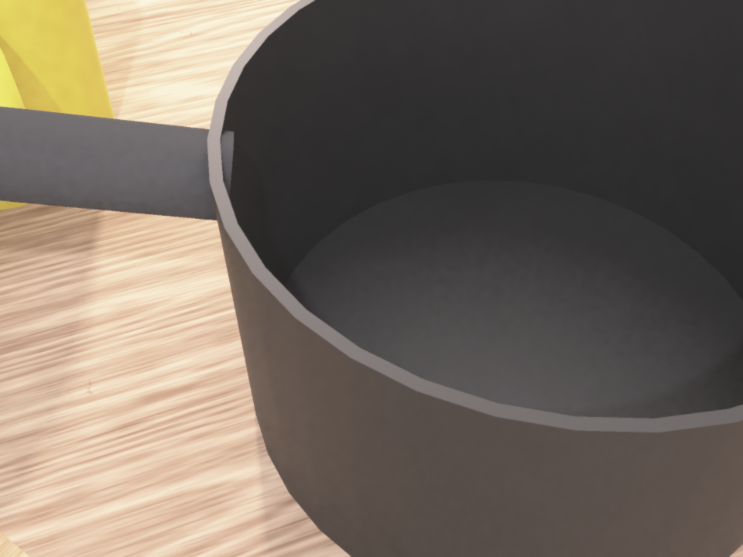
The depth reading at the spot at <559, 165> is 34 cm.
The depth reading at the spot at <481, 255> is 32 cm.
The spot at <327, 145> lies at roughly 30 cm from the camera.
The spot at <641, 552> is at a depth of 22 cm.
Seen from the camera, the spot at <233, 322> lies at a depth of 31 cm.
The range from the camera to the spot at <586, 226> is 33 cm.
